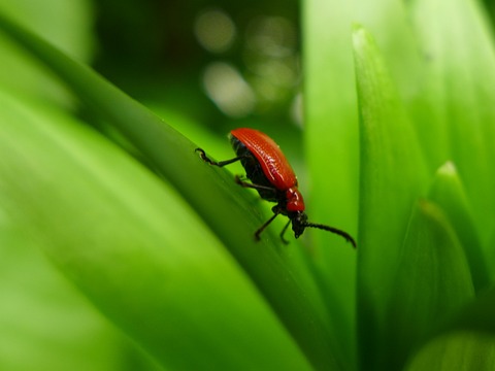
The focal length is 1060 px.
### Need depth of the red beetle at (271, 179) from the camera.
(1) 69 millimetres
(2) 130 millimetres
1

